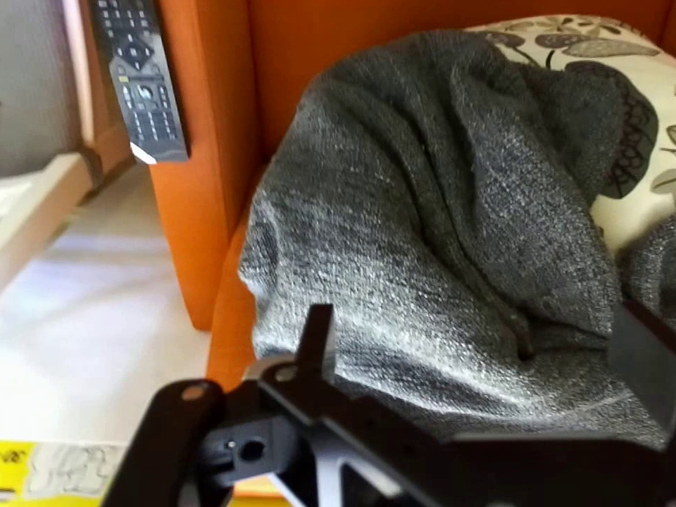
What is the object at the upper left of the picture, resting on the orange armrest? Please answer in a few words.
A black remote control
How far back from the lens is point (x=83, y=432)?
69.1 cm
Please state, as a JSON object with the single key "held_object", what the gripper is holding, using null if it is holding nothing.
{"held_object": null}
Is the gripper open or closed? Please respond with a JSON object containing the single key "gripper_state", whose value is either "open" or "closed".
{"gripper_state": "open"}
Guess how far the blanket at (x=383, y=233) is from the lens.
35.9 cm
What's the z-distance of point (x=158, y=296) from the camera?
80.2 cm
i need the depth for point (x=643, y=169)
39.6 cm
